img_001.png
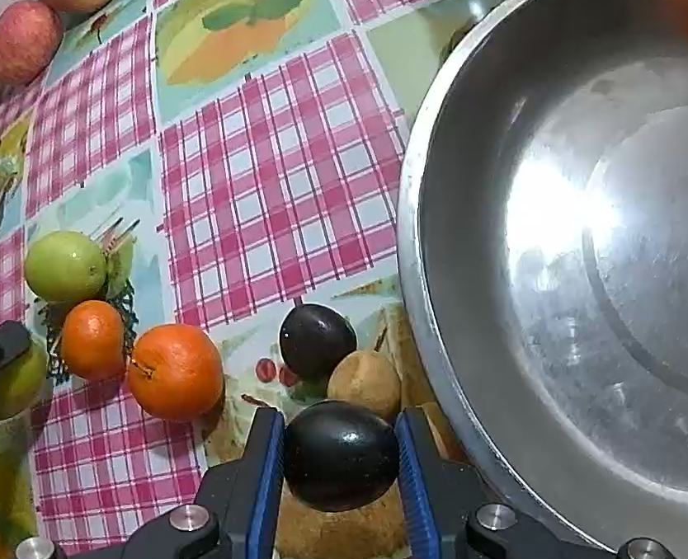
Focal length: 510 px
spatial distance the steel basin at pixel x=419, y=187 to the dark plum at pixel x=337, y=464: 9.2 cm.
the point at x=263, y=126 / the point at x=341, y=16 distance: 7.3 cm.
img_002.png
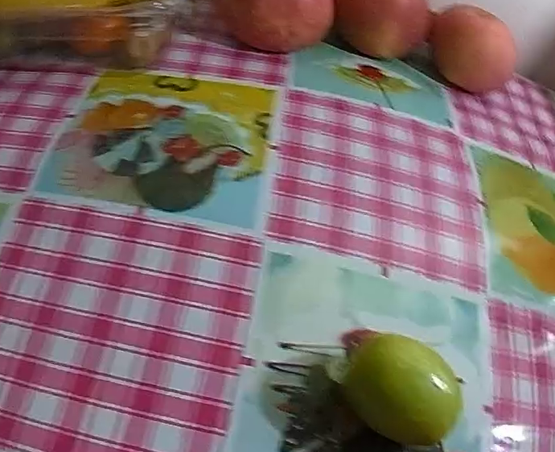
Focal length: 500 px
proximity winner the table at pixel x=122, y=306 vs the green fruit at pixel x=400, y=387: The green fruit.
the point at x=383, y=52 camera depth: 35.5 cm.
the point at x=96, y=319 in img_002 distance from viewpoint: 19.9 cm.
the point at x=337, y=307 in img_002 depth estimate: 22.6 cm.
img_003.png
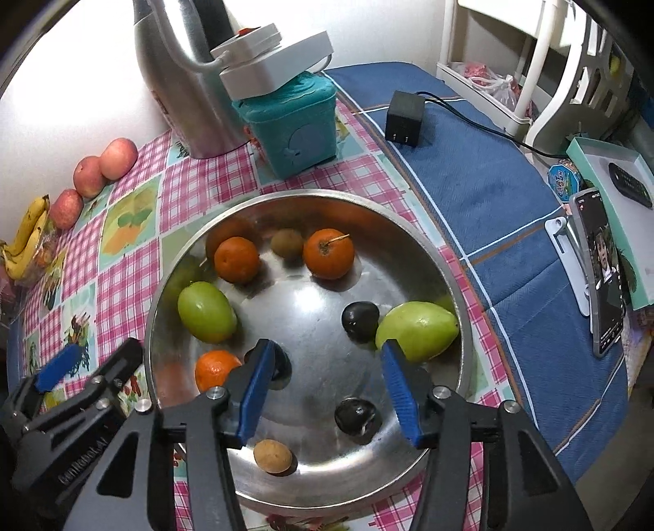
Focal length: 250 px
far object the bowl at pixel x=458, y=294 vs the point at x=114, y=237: The point at x=114, y=237.
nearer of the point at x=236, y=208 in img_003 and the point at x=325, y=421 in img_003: The point at x=325, y=421 in img_003.
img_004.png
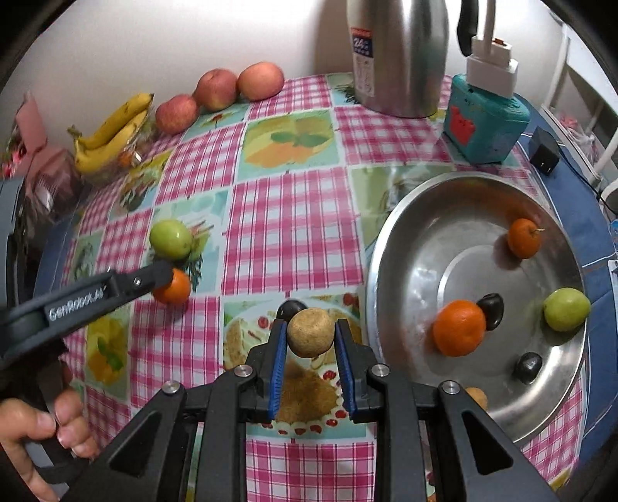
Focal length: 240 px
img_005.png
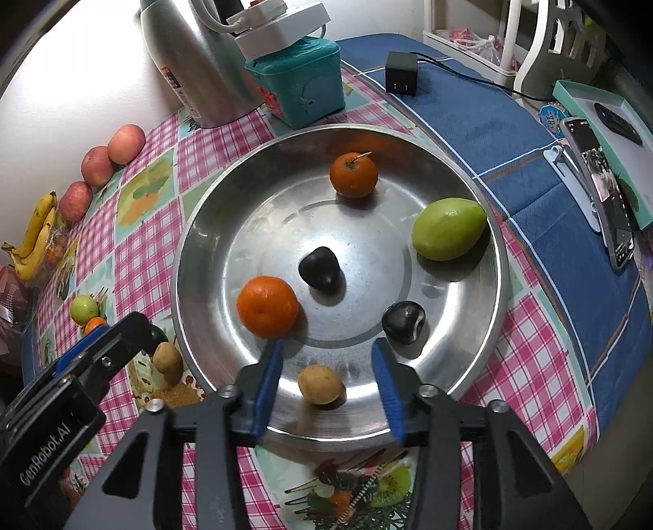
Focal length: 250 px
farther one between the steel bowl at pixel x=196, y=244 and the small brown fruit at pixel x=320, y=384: The steel bowl.
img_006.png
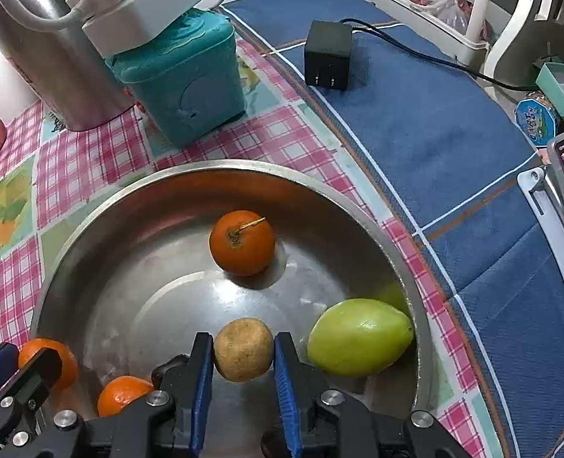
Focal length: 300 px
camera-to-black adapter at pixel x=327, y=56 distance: 21.3 cm.
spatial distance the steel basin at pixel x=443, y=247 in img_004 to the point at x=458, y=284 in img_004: 3.4 cm.
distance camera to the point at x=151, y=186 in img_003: 26.3 cm.
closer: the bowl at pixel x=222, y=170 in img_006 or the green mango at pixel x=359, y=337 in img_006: The green mango.
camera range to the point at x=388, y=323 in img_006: 12.2 cm.
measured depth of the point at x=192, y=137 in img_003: 23.4 cm.
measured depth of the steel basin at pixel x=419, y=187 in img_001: 16.1 cm.
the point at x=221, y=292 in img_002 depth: 21.8 cm.
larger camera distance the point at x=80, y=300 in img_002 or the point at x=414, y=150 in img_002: The point at x=414, y=150 in img_002.
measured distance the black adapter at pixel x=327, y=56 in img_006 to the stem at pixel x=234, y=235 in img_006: 16.7 cm.
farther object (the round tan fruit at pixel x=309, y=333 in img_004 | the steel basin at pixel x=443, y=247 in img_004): The steel basin.
